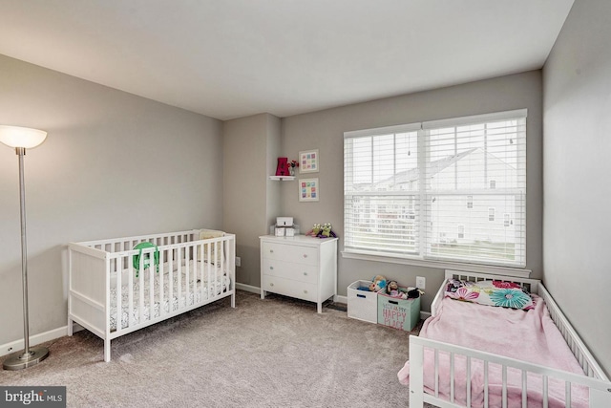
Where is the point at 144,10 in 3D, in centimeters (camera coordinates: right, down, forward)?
(-94, -113, 172)

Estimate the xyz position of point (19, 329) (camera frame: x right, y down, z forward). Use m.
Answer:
(-2.31, 1.01, 2.38)

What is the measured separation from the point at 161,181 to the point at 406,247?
283 cm

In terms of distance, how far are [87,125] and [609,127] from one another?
368cm

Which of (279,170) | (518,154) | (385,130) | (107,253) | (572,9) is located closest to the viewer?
(572,9)

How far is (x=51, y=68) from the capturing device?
98.7 inches

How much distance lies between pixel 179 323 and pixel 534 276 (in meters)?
3.26

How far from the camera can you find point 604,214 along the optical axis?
4.22 feet

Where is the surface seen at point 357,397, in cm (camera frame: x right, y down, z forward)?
(32, 119, 182)

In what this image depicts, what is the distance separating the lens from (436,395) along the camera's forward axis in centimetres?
142

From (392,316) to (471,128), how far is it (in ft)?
6.28

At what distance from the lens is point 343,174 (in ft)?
11.4

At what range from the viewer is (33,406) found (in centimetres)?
176

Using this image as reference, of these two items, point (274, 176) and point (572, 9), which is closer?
point (572, 9)

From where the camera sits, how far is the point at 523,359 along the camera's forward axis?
1.56 metres

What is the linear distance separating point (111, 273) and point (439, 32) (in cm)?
330

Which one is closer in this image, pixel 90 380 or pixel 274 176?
pixel 90 380

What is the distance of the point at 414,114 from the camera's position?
304 cm

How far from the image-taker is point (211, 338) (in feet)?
8.48

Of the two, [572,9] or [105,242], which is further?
[105,242]

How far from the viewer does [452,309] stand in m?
2.21

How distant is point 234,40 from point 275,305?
8.80 ft

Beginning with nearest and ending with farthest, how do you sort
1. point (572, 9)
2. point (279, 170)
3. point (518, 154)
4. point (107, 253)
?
point (572, 9) < point (107, 253) < point (518, 154) < point (279, 170)
